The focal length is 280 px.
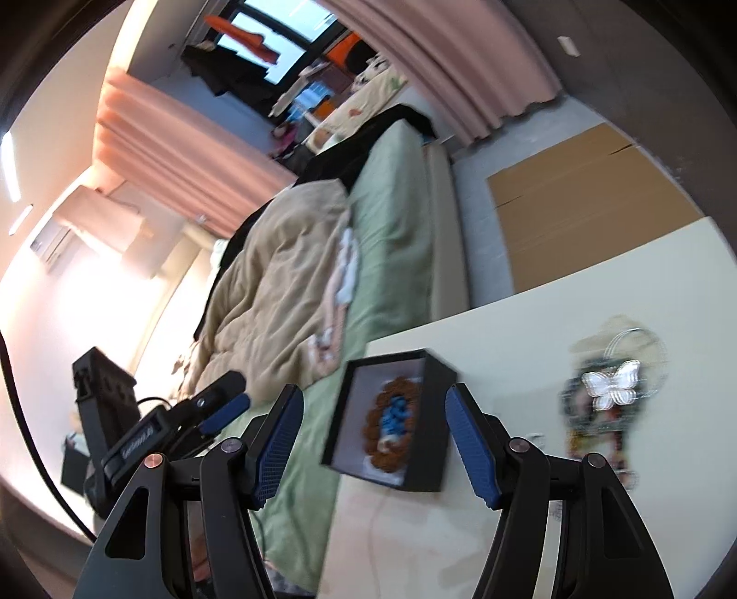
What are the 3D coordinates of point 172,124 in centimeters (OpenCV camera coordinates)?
(-132.3, -127.3, 119.4)

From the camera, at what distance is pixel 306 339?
1.438 ft

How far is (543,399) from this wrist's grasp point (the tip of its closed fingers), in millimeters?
142

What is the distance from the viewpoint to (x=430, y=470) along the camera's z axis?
194 millimetres

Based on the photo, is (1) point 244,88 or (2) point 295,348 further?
(1) point 244,88

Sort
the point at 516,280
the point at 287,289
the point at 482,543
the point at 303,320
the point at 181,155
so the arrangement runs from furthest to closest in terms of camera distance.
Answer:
the point at 181,155, the point at 516,280, the point at 287,289, the point at 303,320, the point at 482,543

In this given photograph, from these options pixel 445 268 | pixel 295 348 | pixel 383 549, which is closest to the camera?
pixel 383 549

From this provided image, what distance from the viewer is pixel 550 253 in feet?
2.289

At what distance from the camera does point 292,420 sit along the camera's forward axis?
0.098 m

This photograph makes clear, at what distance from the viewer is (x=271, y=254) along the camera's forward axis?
662 mm

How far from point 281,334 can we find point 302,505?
0.935 ft

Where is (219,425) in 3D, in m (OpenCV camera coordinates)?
(-0.142, 0.100, 0.221)

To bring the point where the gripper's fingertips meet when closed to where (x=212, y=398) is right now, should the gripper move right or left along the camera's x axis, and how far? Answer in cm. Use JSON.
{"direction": "left", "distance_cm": 10.7}

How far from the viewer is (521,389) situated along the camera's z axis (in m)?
0.200

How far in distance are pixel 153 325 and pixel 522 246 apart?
225.3 cm

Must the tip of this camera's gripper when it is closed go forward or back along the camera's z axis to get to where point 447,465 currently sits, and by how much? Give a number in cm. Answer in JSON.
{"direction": "forward", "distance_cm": 8.2}

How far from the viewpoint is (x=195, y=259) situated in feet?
6.627

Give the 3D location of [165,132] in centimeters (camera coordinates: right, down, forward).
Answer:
(-141.5, -125.7, 123.3)

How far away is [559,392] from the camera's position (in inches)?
6.85

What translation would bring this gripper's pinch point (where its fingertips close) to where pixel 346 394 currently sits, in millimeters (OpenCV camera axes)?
(-28, 42, 149)

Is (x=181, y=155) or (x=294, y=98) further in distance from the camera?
(x=181, y=155)

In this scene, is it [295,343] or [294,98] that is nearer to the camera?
[295,343]

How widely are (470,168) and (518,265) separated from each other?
2.376 feet

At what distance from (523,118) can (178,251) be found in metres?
2.610

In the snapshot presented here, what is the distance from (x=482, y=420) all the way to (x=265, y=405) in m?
0.508

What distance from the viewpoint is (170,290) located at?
1792mm

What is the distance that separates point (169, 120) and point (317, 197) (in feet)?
5.376
